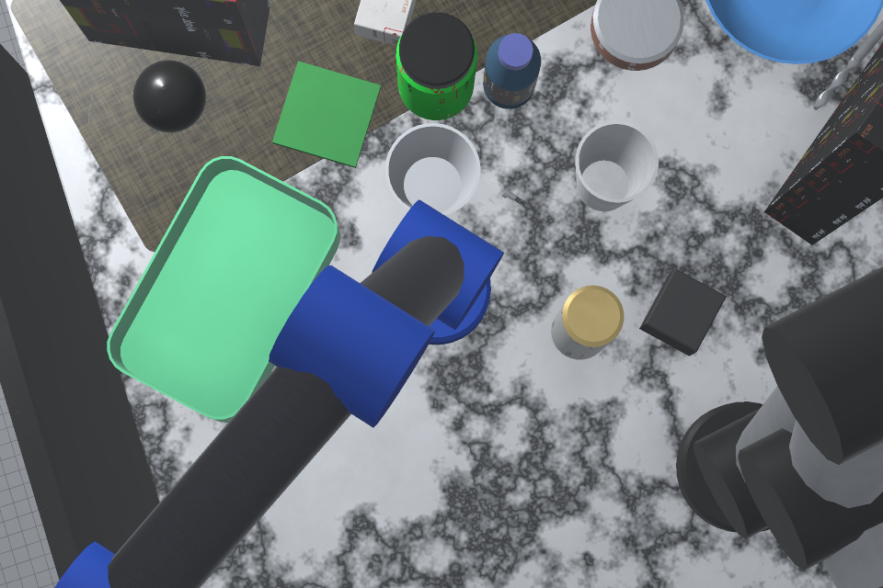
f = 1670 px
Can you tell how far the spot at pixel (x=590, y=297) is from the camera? 4.7 feet, roughly.
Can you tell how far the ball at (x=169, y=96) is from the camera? 4.9 feet, roughly.
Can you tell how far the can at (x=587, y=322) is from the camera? 4.6 feet, roughly.
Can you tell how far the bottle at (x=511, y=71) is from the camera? 4.8 feet, roughly.
